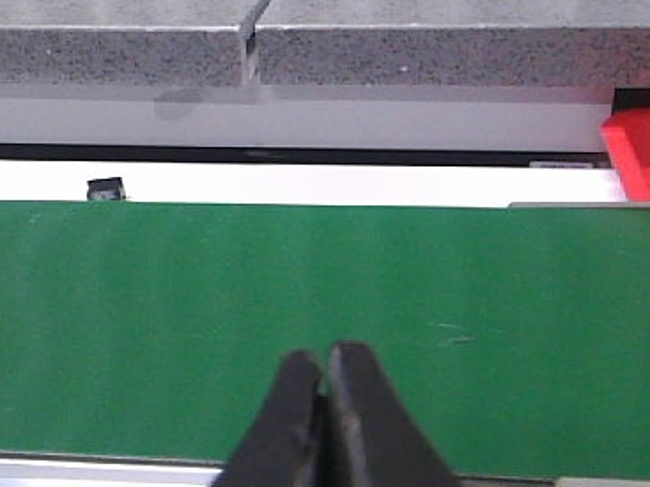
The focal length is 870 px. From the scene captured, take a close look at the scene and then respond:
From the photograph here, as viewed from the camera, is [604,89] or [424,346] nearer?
[424,346]

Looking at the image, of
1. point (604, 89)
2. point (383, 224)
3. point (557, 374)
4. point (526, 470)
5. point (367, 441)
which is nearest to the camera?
point (367, 441)

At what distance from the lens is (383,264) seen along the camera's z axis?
340mm

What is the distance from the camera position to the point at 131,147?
0.586 metres

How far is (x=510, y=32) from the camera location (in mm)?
496

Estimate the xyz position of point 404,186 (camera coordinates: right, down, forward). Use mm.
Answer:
(49, -35, 536)

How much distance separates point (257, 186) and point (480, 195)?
13.8cm

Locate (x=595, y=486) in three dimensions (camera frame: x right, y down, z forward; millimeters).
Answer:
(74, 65, 244)

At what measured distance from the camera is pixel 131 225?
0.372 meters

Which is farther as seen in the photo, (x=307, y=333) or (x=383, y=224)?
(x=383, y=224)

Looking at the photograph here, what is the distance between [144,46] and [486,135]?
22.1 cm

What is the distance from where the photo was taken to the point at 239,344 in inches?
11.90

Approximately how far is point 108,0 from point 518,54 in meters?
0.272

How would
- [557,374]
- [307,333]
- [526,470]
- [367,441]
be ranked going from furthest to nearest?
1. [307,333]
2. [557,374]
3. [526,470]
4. [367,441]

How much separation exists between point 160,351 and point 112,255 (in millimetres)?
67

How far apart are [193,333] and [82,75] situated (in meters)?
0.293

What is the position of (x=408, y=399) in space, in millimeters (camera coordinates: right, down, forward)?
(26, 48, 276)

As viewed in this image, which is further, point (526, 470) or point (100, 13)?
point (100, 13)

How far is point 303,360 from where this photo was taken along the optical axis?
0.109m

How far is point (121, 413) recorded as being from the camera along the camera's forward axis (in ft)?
0.910

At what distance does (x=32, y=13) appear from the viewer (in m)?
0.559

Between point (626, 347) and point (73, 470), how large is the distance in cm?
17.8

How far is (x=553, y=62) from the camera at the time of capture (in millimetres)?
503
